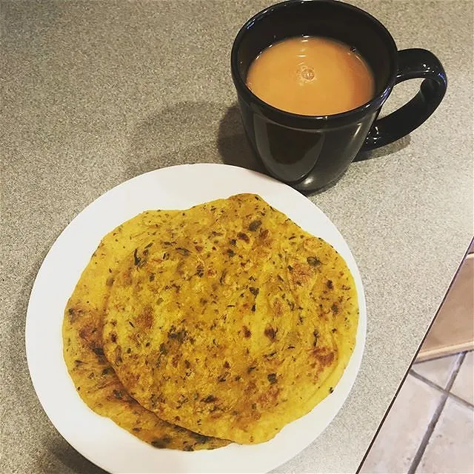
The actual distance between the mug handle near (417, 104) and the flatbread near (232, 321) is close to 18.2 cm.
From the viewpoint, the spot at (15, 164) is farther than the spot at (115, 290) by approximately 9.4 cm.
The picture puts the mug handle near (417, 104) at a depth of 49.3 cm.
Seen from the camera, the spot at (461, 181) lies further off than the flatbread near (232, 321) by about 9.5 cm.
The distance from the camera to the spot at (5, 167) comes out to 54.8 cm.
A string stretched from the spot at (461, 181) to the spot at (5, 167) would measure 31.7 cm.
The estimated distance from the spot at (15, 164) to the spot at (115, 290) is 15.1 cm.
